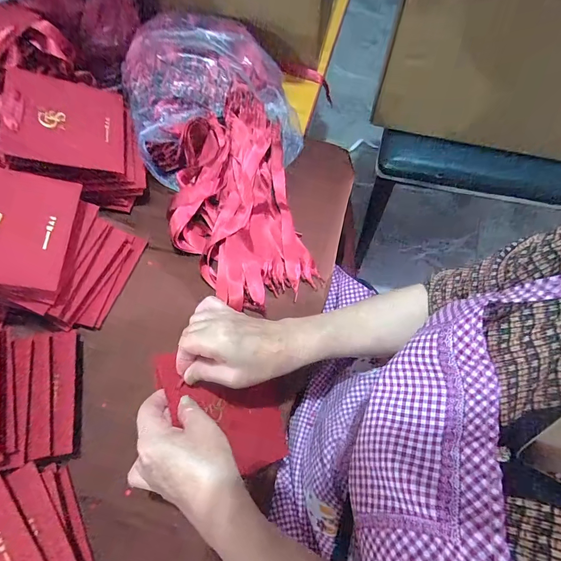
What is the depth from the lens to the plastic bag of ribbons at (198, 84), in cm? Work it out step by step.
Opposite edges: (135, 35), (177, 189)
Physical size across the line of sight ≈ 26.6 cm
Apparent size = √((177 - 135)² + (189 - 35)²) = 160 px
Focal length ≈ 340 px
Depth = focal length · physical size / apparent size = 340 · 26.6 / 160 = 56.5 cm
